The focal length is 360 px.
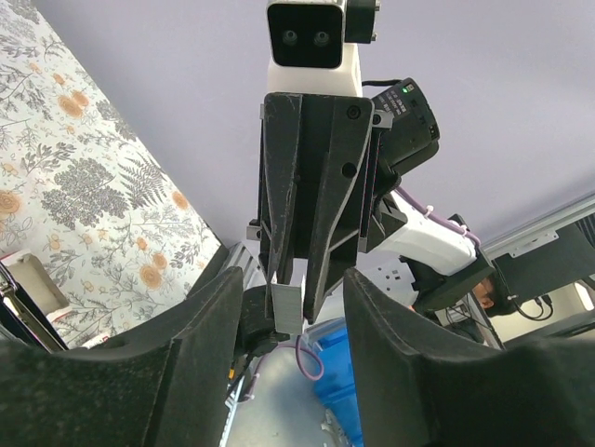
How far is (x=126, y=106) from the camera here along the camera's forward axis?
0.730 metres

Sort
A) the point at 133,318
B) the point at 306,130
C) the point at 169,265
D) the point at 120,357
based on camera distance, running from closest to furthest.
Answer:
the point at 120,357
the point at 306,130
the point at 133,318
the point at 169,265

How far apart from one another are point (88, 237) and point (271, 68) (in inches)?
14.93

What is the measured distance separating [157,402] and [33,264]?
421 mm

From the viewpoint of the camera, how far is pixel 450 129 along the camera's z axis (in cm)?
69.7

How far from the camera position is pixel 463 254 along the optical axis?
18.29 inches

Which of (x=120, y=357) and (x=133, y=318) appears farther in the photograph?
(x=133, y=318)

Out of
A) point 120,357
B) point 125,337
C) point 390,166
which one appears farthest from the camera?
point 390,166

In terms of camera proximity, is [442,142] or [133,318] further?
[442,142]

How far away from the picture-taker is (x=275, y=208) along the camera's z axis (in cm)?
18.2

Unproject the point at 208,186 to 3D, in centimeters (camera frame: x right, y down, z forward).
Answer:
(-20.0, -9.2, 79.8)

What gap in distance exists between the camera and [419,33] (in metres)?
0.631

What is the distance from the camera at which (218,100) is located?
724 millimetres

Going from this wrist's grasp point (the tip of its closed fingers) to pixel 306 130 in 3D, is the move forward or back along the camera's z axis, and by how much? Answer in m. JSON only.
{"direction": "forward", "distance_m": 0.057}

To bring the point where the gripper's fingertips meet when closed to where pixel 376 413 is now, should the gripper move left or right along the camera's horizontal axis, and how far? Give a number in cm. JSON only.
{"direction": "right", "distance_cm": 2.2}

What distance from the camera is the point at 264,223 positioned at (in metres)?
0.223

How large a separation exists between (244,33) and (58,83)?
328 mm

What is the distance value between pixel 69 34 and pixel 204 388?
82.3 cm

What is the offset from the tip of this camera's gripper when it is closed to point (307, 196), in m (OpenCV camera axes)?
(0.008, -0.037, 0.058)

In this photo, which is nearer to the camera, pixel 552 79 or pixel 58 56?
pixel 58 56

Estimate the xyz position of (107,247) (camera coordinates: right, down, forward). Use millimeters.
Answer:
(-265, 26, 495)

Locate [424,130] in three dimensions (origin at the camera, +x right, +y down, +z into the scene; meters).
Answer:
(0.095, -0.074, 0.275)

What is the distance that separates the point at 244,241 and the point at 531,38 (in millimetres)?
683

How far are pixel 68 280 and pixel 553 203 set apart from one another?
2.872 feet

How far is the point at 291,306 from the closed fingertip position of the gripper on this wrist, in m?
0.016

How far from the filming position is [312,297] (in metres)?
0.159

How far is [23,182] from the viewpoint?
1.416 ft
